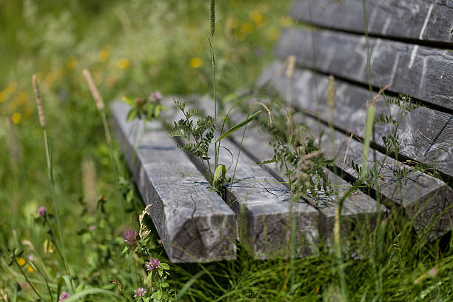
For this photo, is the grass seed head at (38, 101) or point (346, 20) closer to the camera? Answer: grass seed head at (38, 101)
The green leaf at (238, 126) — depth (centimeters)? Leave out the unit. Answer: 104.4
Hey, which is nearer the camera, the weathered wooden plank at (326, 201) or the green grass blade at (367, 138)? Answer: green grass blade
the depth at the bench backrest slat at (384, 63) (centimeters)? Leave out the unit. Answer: 130.7
